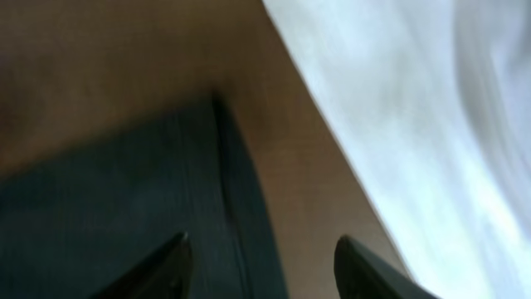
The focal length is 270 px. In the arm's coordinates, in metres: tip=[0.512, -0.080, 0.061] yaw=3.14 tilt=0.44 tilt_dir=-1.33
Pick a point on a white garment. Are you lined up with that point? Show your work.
White garment: pixel (413, 66)
Going straight down, the gripper lands at: (276, 206)
Offset right in the image ≈ 0.075 m
Offset up in the image ≈ 0.080 m
Image right, in the arm's axes = (cos(yaw), sin(yaw)) = (cos(3.14), sin(3.14)) = (-1.000, 0.002)
Image up, in the arm's axes = (-sin(yaw), cos(yaw)) = (-0.002, -1.000)
Move = offset right · image right + offset up · image up = 0.075 · (-1.000, 0.002) + 0.080 · (-0.002, -1.000) = (-0.075, -0.080) m
Goal = tip + move = (0.512, -0.080) + (-0.075, -0.080) = (0.437, -0.160) m
Length of the move = √((-0.075)² + (-0.080)²) = 0.110 m
Lined up (within 0.02 m)? 0.110 ≥ 0.02, so no
